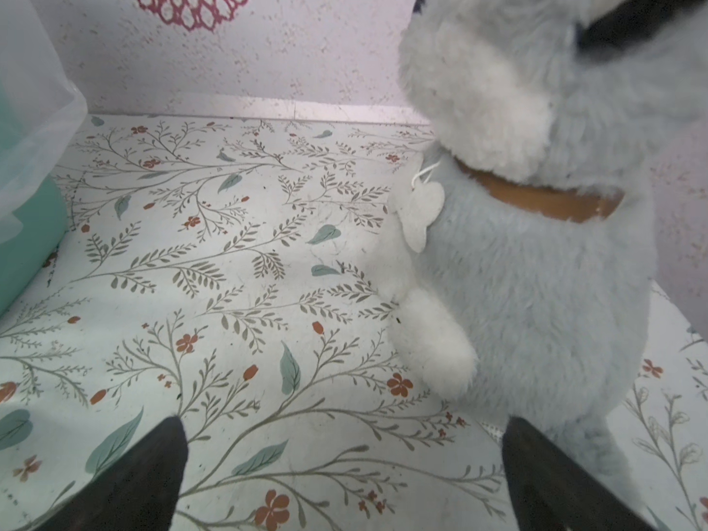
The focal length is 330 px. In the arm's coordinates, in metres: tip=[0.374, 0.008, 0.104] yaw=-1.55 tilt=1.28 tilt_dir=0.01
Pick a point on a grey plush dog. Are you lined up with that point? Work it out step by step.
Grey plush dog: at (539, 270)
Where the gripper would land if it went straight down: (339, 511)
Offset right in the picture ≈ 0.078 m
Offset up in the picture ≈ 0.058 m
Picture right, in the arm's axes = (cos(yaw), sin(yaw)) = (cos(-1.55), sin(-1.55)) = (0.021, -1.000)
Picture up, in the arm's axes = (-sin(yaw), cos(yaw)) = (1.000, 0.021)
Move = offset right · picture right + offset up · picture up = 0.078 · (0.021, -1.000) + 0.058 · (1.000, 0.021) = (0.060, -0.077) m
Target = tip + move = (0.374, 0.008) + (0.060, -0.077) = (0.434, -0.069) m
Length of the move = √(0.060² + (-0.077)²) = 0.098 m
Lined up (within 0.02 m)? 0.098 ≥ 0.02, so no
